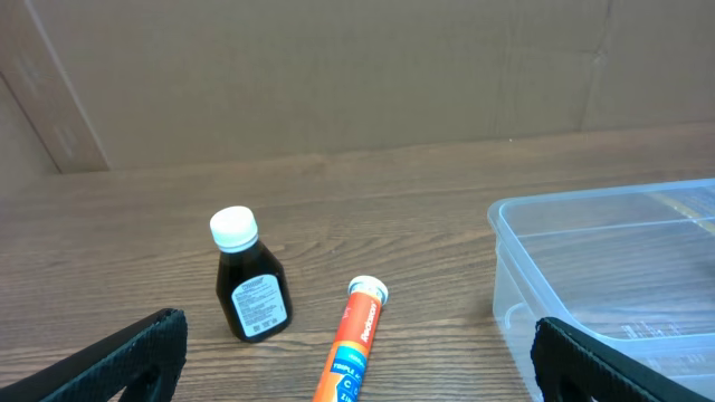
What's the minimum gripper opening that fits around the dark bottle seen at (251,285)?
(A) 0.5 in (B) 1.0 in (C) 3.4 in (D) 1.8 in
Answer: D
